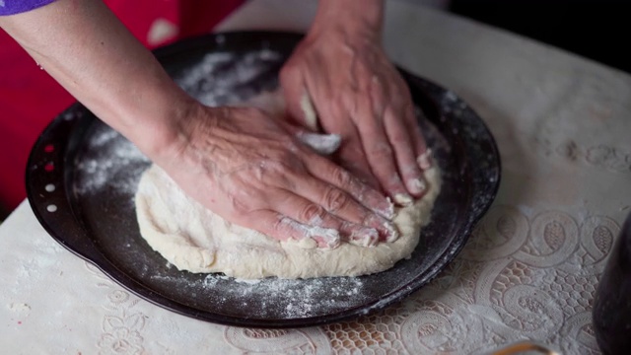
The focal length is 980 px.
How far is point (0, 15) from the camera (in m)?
0.635
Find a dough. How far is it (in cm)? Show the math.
Position in the image: (259, 249)
Endpoints: (141, 229), (413, 249)
Size in pixels = √((413 - 141)² + (249 - 229)²) = 273 px
Actual size ≈ 19.2 cm
Depth = focal length · actual size / size in pixels = 980 · 19.2 / 273 = 68.9 cm
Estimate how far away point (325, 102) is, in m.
0.777
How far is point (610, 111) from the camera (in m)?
0.838
